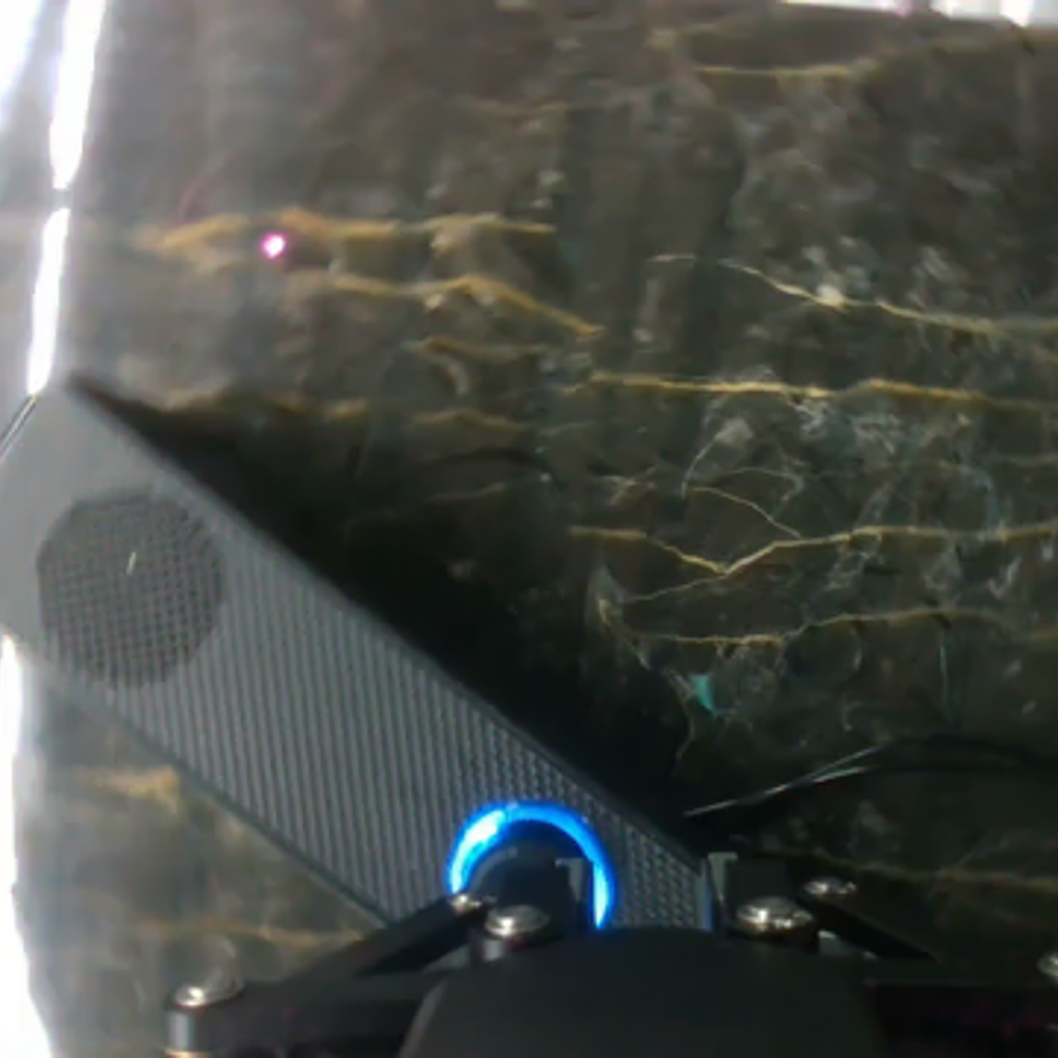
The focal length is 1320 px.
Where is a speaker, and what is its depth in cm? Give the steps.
Position in the image: (166, 612)
Edges: (243, 819), (387, 630)
Size in pixels = sqrt((387 - 243)^2 + (819 - 630)^2) = 238 px
Physical size ≈ 5.4 cm
Distance = focal length * physical size / size in pixels = 1320 * 5.4 / 238 = 29.9 cm
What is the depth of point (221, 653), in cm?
29.4
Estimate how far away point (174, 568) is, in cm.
29.4
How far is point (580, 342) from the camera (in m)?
0.338
